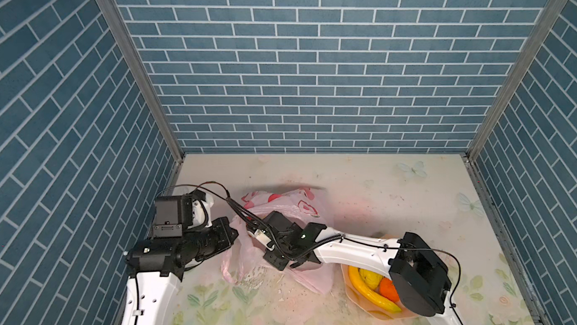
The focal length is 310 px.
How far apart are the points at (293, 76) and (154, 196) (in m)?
0.649
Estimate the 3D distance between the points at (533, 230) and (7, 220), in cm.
128.2
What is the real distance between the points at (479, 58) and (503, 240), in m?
0.598
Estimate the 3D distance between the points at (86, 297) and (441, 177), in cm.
117.7
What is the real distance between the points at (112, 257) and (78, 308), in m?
0.153
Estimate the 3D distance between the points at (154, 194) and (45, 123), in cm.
48.9
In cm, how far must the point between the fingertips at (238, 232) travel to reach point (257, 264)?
12.5
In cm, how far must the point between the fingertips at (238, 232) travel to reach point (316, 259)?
21.4
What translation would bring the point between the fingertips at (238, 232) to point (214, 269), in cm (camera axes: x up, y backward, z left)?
-13.9, -17.6, 11.5
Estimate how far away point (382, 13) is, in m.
0.857
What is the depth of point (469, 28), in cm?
89.3
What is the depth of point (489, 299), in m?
0.878
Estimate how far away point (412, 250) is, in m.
0.576
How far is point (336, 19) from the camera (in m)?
0.872
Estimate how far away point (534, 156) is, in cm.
92.4
